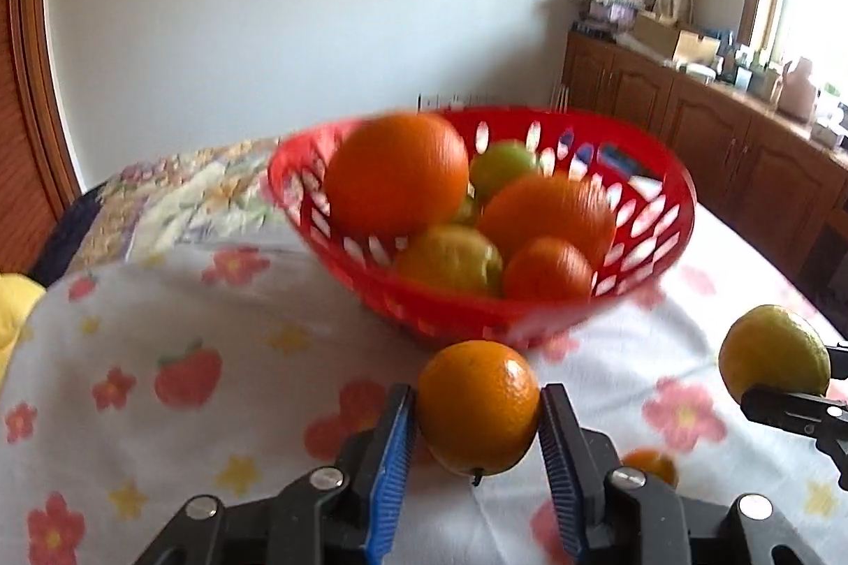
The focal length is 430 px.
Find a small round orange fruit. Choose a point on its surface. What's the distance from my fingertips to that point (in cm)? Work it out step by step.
Where the fingertips would meet: at (480, 398), depth ≈ 13.1 cm
Small round orange fruit: at (478, 417), depth ≈ 10.0 cm
Ahead = object depth − fingertip depth = 10.0 − 13.1 = -3.1 cm
Right of the fingertips ≈ 0.0 cm
Down from the fingertips ≈ -0.3 cm
Distance = √(ahead² + right² + down²) = √((-3.1)² + 0.0² + (-0.3)²) = 3.1 cm
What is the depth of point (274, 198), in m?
0.171
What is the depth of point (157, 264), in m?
0.279
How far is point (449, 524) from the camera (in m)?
0.174
